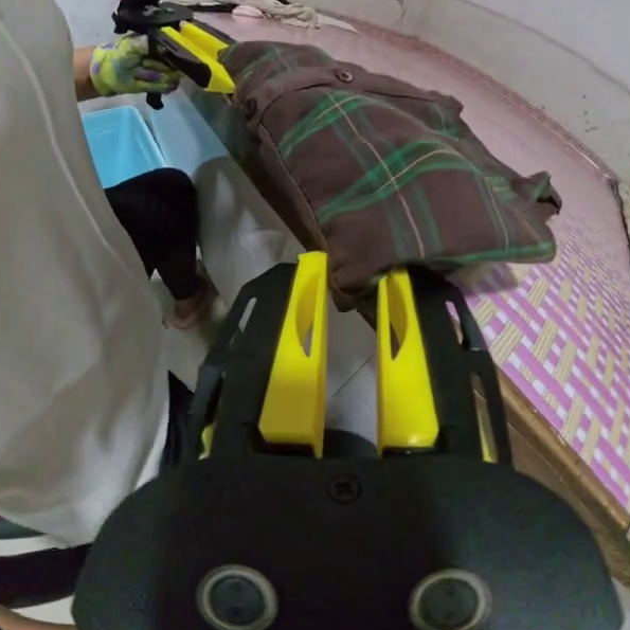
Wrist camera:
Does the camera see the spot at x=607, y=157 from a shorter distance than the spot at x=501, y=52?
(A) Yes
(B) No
(A)
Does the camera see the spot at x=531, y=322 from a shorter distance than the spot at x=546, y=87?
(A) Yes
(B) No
(A)
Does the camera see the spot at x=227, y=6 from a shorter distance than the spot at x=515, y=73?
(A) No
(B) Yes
(B)
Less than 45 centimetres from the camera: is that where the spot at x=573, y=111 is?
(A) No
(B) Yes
(A)
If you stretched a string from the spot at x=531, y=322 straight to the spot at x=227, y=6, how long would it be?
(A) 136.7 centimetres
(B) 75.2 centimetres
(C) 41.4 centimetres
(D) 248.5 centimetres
(A)
